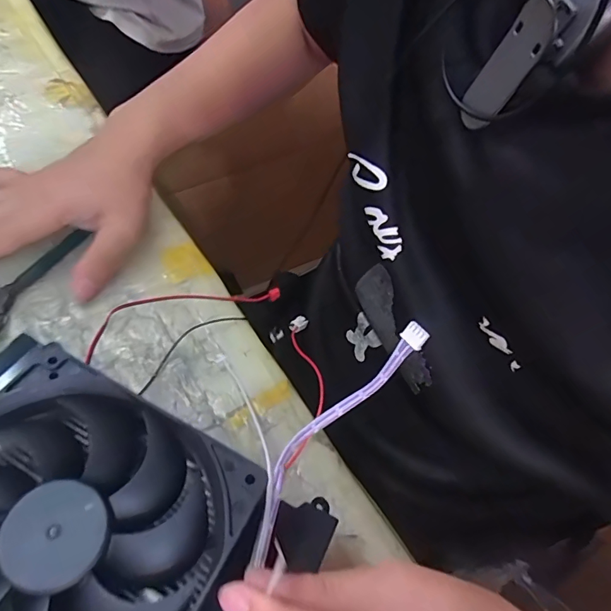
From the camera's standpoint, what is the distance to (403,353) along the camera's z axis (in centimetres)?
23.4

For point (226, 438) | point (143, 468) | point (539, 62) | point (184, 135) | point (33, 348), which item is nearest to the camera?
point (539, 62)

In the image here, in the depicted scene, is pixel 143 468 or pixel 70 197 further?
pixel 70 197

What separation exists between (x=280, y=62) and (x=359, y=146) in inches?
8.98

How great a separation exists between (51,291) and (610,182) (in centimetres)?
32.7

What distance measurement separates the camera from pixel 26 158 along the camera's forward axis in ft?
1.271

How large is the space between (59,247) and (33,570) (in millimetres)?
242

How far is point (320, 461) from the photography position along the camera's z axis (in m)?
0.268

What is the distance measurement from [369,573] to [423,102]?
19.5 centimetres

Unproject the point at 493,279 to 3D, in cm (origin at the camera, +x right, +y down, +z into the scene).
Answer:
(8.5, -1.1, 20.9)

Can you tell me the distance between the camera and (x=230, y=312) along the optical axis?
31.9cm

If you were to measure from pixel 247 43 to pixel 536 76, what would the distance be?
316 millimetres

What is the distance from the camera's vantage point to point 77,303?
0.304 m

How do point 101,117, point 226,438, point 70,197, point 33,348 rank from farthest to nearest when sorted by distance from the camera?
point 101,117, point 70,197, point 226,438, point 33,348

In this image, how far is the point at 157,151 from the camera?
328 millimetres

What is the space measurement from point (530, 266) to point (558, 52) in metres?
0.077

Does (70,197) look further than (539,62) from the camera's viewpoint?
Yes

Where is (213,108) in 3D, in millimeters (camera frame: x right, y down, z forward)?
(-80, -167, 374)

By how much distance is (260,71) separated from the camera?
40.1 cm

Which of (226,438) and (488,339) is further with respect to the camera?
(226,438)

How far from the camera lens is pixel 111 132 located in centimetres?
32.5

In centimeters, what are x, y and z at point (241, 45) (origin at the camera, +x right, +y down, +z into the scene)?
(-5.9, -23.0, 39.4)

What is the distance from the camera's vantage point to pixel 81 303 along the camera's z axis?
30.3 centimetres
